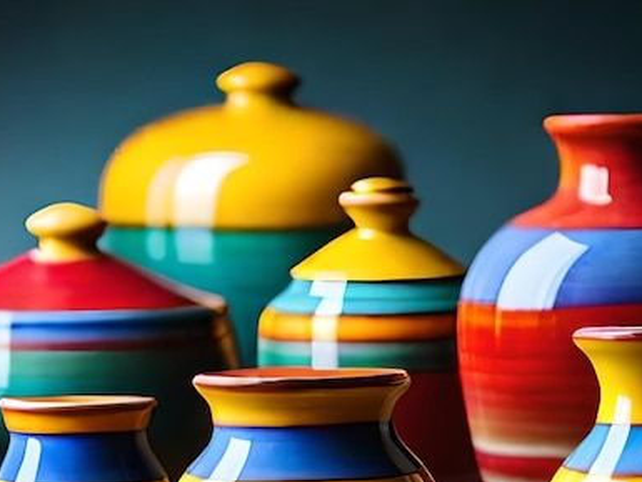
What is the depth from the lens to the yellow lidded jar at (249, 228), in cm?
163.7
